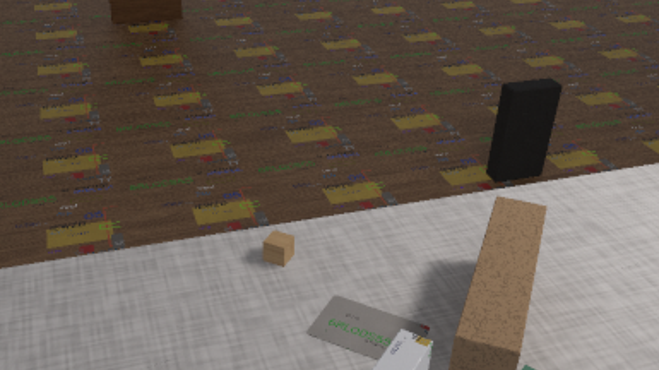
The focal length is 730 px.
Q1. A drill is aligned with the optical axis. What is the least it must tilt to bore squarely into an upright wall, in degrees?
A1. 31°

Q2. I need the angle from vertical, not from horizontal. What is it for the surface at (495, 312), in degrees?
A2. 90°

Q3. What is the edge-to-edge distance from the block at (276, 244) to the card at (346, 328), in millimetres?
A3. 59 millimetres

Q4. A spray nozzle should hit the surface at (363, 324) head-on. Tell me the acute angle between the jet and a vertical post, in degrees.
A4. 0°

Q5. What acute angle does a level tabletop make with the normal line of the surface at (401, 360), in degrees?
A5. 90°

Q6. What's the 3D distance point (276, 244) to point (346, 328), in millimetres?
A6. 105 millimetres

